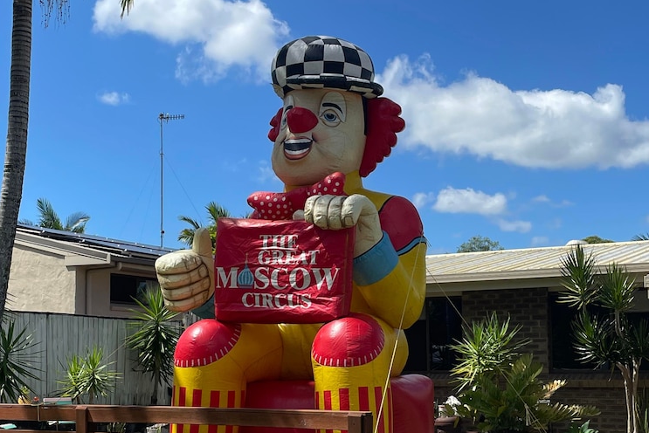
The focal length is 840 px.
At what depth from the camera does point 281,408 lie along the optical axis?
5.00 metres

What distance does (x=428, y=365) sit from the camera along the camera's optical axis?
13033 mm

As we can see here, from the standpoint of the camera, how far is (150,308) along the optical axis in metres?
12.3

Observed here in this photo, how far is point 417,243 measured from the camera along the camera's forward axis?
5354 mm

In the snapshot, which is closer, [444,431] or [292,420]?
[292,420]

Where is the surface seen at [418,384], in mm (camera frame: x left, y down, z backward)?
(-611, 1088, -5446)

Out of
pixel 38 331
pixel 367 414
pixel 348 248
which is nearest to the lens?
pixel 367 414

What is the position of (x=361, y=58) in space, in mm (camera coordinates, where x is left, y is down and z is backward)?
(-237, -1017, -5438)

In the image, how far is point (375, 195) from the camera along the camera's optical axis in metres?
5.46

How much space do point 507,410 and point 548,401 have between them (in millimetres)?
3633

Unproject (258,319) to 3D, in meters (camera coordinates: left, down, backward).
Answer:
(0.39, 0.62, -5.01)

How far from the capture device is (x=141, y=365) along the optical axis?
12.7m

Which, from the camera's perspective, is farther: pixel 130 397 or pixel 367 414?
pixel 130 397

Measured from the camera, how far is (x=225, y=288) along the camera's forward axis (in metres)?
5.10

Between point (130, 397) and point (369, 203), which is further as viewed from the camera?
point (130, 397)

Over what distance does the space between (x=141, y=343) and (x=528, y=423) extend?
6.72 m

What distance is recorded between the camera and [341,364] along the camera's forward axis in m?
4.66

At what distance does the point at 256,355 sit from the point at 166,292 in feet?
2.33

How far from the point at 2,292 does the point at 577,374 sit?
25.4ft

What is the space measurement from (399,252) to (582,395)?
735 centimetres

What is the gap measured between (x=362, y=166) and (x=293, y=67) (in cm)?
79

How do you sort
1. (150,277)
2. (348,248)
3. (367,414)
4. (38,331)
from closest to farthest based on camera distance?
(367,414) → (348,248) → (38,331) → (150,277)

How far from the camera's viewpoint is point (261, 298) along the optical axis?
197 inches
